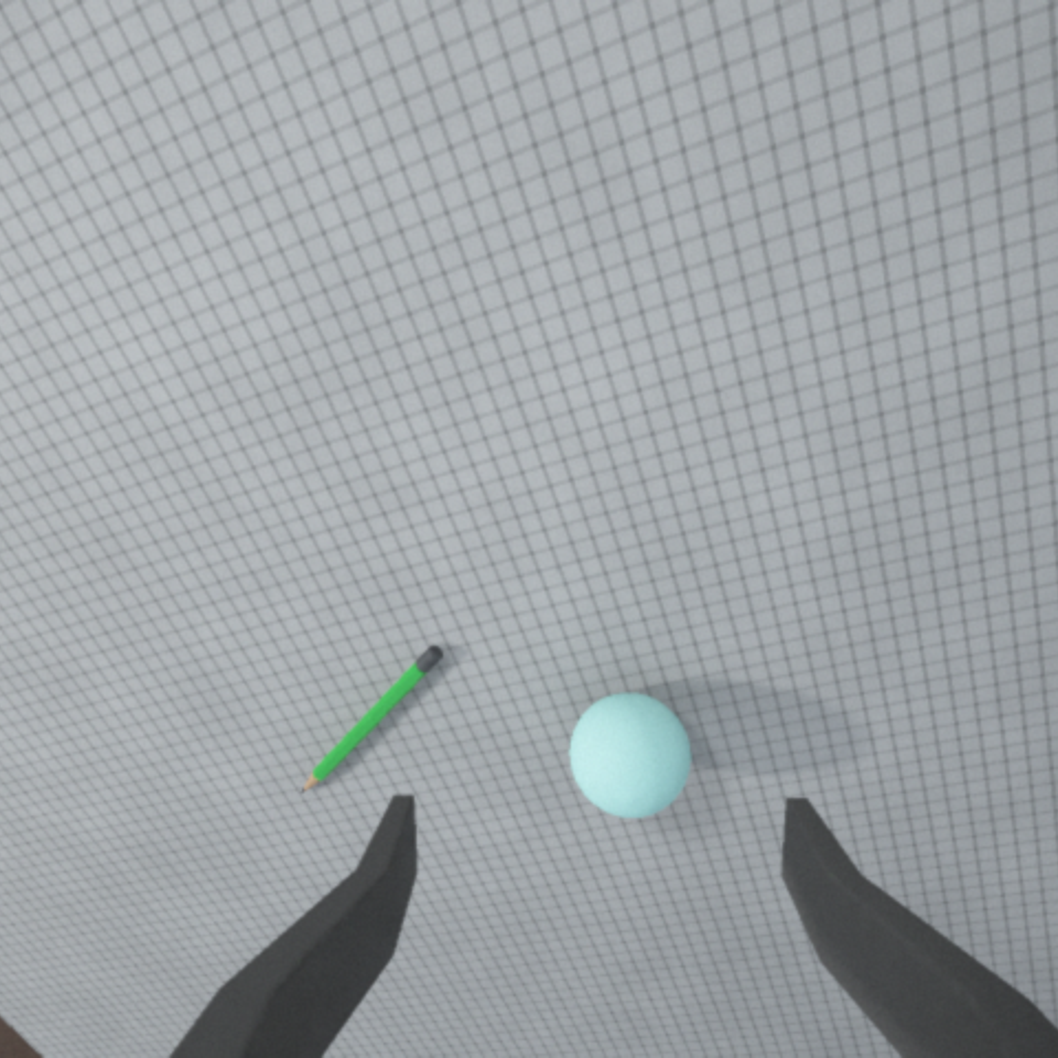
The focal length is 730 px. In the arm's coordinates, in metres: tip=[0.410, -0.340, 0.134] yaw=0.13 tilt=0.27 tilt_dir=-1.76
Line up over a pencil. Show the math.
Pencil: pixel (375, 715)
Spot straight below the gripper: (612, 533)
Error right in the picture ≈ -0.120 m
Error up in the picture ≈ -0.108 m
Picture right, in the arm's axes = (cos(yaw), sin(yaw)) = (cos(0.13), sin(0.13)) = (0.992, 0.130)
Picture up, in the arm's axes = (-sin(yaw), cos(yaw)) = (-0.130, 0.992)
Move = error right × picture right + error up × picture up = -0.120 × (0.992, 0.130) + (-0.108) × (-0.130, 0.992) = (-0.105, -0.123) m
New position = tip + move = (0.410, -0.340) + (-0.105, -0.123) = (0.305, -0.463) m
Length of the move = √((-0.105)² + (-0.123)²) = 0.162 m
Lined up before the move (within 0.02 m)? 0.162 ≥ 0.02, so no
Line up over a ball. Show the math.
Ball: pixel (629, 754)
Spot straight below the gripper: (612, 533)
Error right in the picture ≈ 0.011 m
Error up in the picture ≈ -0.084 m
Picture right, in the arm's axes = (cos(yaw), sin(yaw)) = (cos(0.13), sin(0.13)) = (0.992, 0.130)
Picture up, in the arm's axes = (-sin(yaw), cos(yaw)) = (-0.130, 0.992)
Move = error right × picture right + error up × picture up = 0.011 × (0.992, 0.130) + (-0.084) × (-0.130, 0.992) = (0.022, -0.082) m
New position = tip + move = (0.410, -0.340) + (0.022, -0.082) = (0.432, -0.422) m
Length of the move = √(0.022² + (-0.082)²) = 0.085 m
Lined up before the move (within 0.02 m)? 0.085 ≥ 0.02, so no
